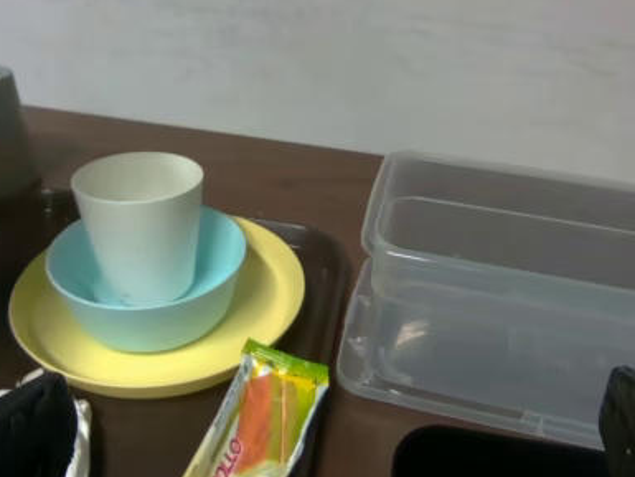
- How far would my fingertips travel in a straight line to get to the light blue dish located at (x=127, y=329)? Give it in cm. Answer in JSON.
- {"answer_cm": 23.4}
- I need the distance between the fingertips and the small white cup located at (x=157, y=217). Give it in cm. Answer in JSON.
- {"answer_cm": 22.5}
- gripper to the snack wrapper located at (x=249, y=453): go left or go right? Answer in JSON.
- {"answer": "left"}
- In camera terms, does the TCP go up or down to point at the snack wrapper located at (x=249, y=453)? Answer in JSON.
- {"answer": "down"}
